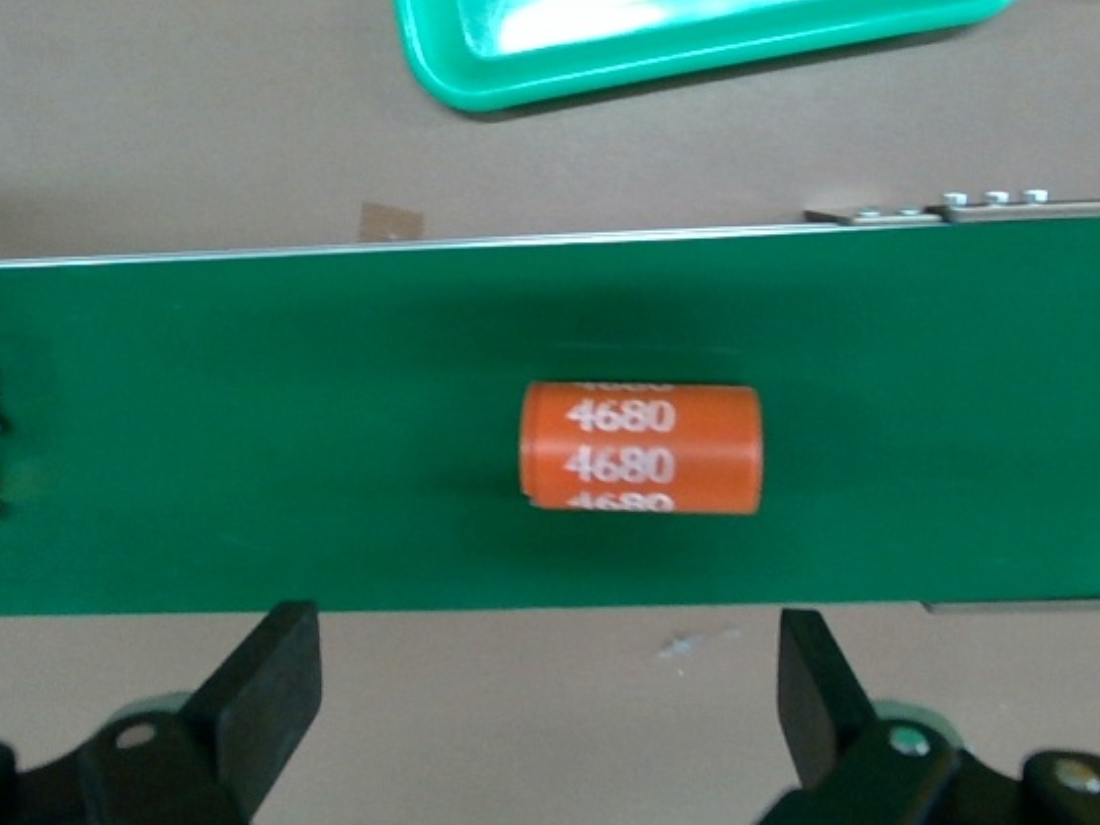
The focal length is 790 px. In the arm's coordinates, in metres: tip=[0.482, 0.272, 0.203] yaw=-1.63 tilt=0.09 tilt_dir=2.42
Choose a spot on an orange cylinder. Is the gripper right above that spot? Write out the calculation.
Orange cylinder: at (639, 447)
Where the gripper would land: (590, 460)
Offset right in the image ≈ 0.017 m
Offset up in the image ≈ 0.004 m
Image right, in the arm's axes = (cos(yaw), sin(yaw)) = (cos(-1.63), sin(-1.63)) = (-0.059, -0.998)
Image up, in the arm's axes = (-sin(yaw), cos(yaw)) = (0.998, -0.059)
Move = offset right × image right + offset up × image up = 0.017 × (-0.059, -0.998) + 0.004 × (0.998, -0.059) = (0.003, -0.017) m
Target = tip + move = (0.482, 0.272) + (0.003, -0.017) = (0.485, 0.255) m
Length of the move = √(0.003² + (-0.017)²) = 0.017 m
Lined up (within 0.02 m)? 0.017 < 0.02, so yes
